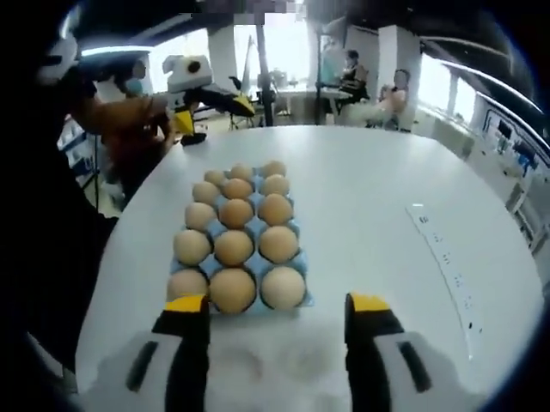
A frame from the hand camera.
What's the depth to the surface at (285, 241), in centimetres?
Roughly 17.3 cm from the viewpoint.
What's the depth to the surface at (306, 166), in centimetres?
Roughly 36.5 cm from the viewpoint.
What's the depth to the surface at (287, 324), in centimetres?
Roughly 12.8 cm from the viewpoint.
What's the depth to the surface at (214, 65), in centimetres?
Roughly 266.8 cm from the viewpoint.
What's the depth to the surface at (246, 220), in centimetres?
Roughly 20.2 cm from the viewpoint.
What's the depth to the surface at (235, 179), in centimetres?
Roughly 24.9 cm from the viewpoint.
